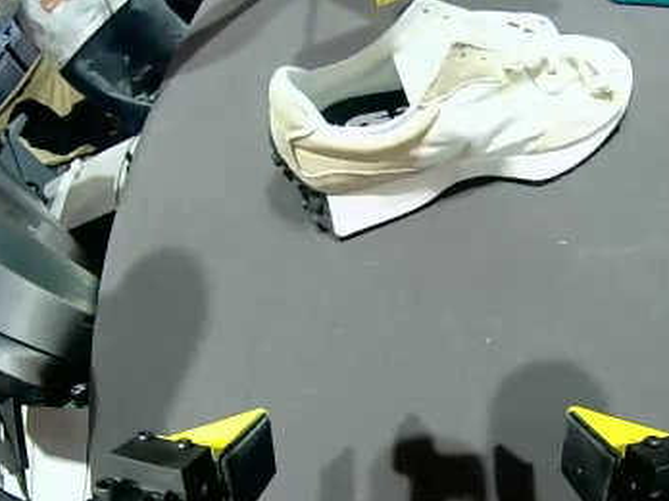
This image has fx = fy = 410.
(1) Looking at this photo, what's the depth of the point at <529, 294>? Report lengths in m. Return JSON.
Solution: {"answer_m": 0.240}
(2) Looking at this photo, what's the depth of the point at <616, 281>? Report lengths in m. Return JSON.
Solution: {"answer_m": 0.222}
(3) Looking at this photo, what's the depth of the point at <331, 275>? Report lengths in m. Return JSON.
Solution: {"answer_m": 0.292}
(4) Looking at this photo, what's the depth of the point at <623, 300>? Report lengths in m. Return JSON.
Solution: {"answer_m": 0.215}
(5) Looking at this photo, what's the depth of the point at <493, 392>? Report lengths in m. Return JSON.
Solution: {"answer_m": 0.221}
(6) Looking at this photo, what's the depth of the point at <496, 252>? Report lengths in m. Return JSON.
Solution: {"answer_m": 0.260}
